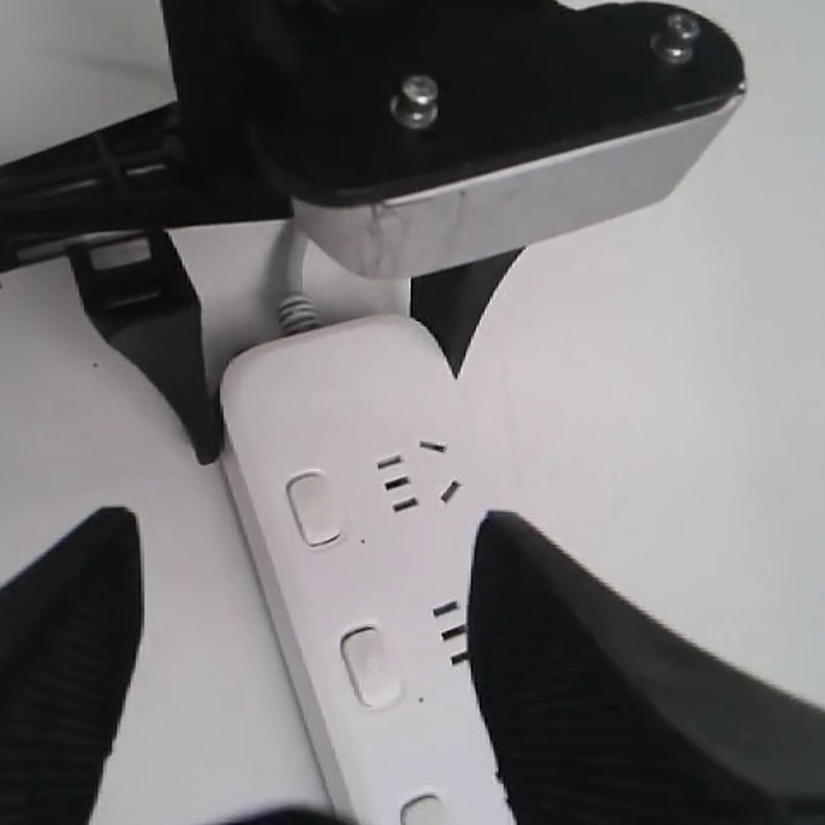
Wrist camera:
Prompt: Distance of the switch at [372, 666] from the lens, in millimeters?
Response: Approximately 218 mm.

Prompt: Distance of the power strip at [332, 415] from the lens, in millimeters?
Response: Approximately 238 mm.

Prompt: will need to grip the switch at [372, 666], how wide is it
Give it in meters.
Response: I'd estimate 0.011 m.

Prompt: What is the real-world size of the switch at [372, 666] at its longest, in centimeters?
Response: It comes to about 2.0 cm.

